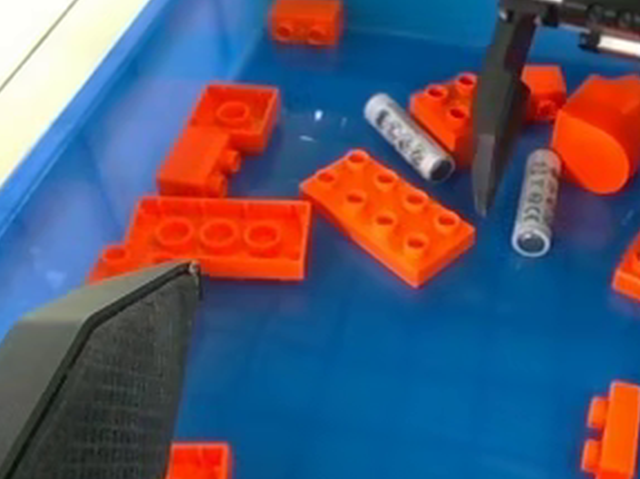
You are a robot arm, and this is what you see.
### Guess how far pixel (x=449, y=239) is from the lens. Measure in meters.
0.297

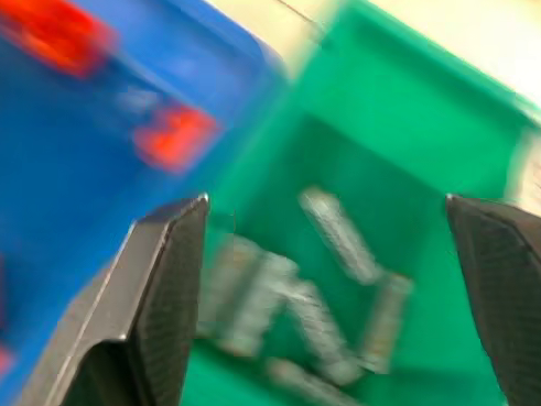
### Guess how far pixel (x=121, y=298) is from the lens. Measure in meters.
0.063

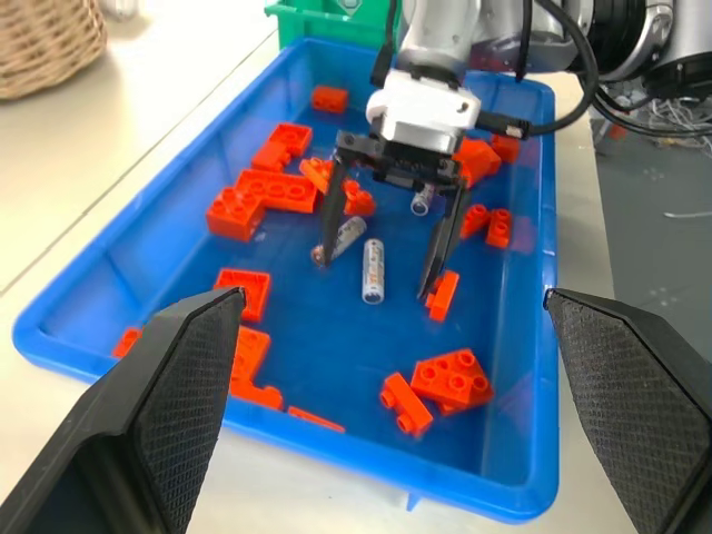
### Guess how far pixel (x=451, y=221) is from the lens. Measure in meters.
0.266

